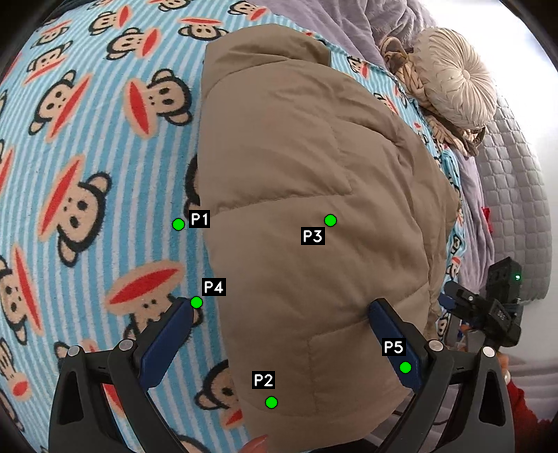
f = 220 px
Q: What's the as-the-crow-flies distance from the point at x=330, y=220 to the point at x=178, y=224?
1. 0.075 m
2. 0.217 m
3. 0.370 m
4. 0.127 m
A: 4
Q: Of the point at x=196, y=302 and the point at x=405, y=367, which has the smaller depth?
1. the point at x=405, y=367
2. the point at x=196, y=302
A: 1
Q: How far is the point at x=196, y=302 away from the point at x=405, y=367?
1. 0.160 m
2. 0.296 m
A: 1
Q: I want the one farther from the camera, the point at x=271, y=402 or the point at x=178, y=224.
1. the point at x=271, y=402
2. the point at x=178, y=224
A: 2
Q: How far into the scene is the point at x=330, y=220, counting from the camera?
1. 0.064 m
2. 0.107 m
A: 2
